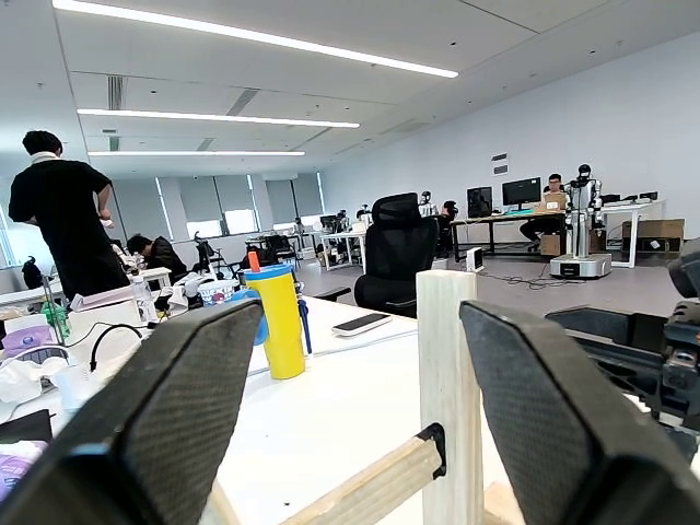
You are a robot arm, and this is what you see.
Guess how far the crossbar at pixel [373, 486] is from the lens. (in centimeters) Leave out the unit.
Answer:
15.9
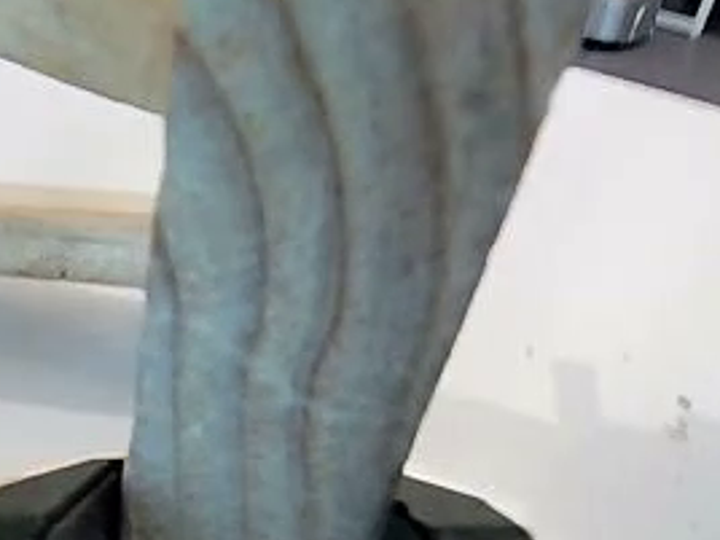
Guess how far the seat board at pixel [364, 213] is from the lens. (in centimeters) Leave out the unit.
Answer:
7.1
